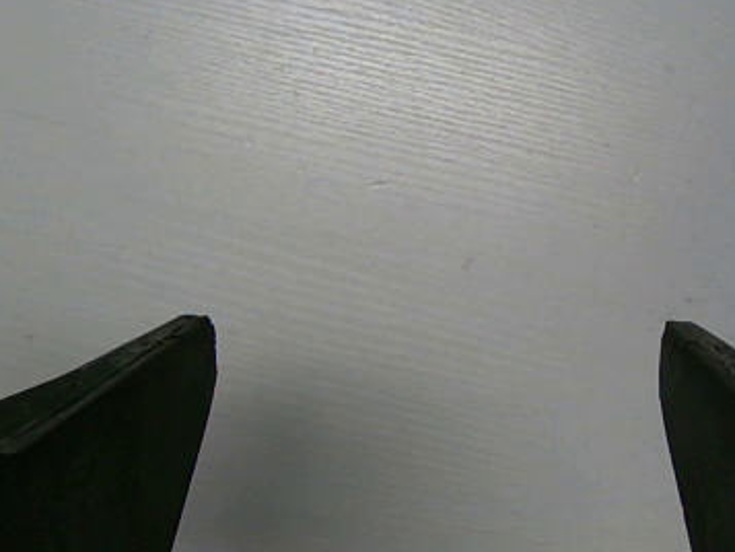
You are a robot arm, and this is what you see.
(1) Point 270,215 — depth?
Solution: 0.326 m.
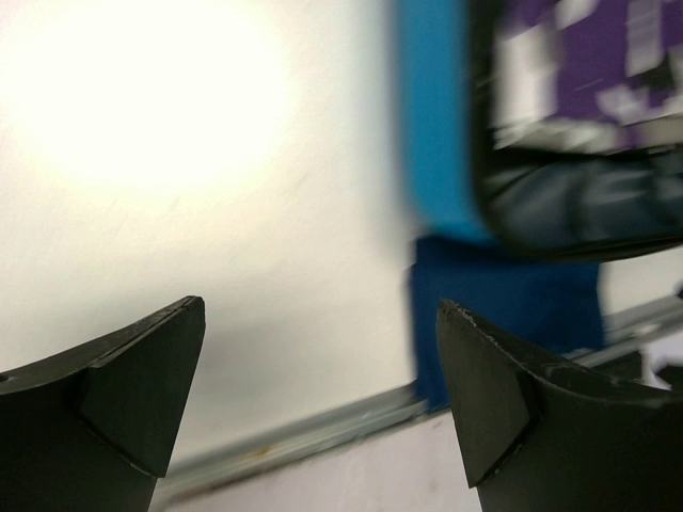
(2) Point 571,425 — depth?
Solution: 0.064 m.
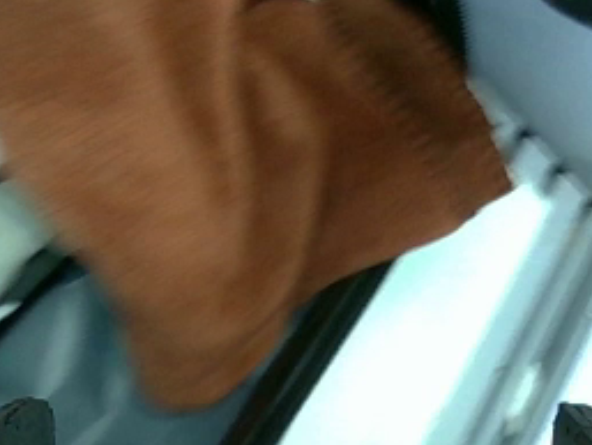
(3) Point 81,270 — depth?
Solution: 0.282 m.
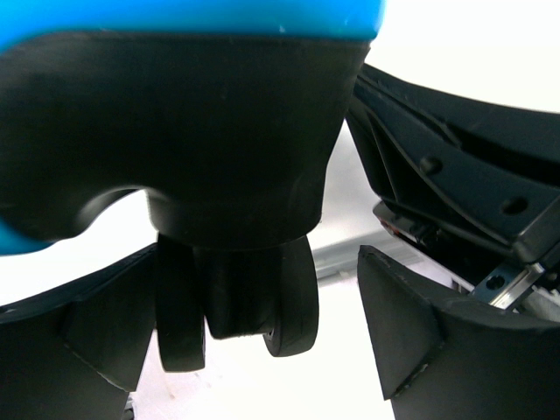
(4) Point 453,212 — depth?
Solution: 0.136 m.
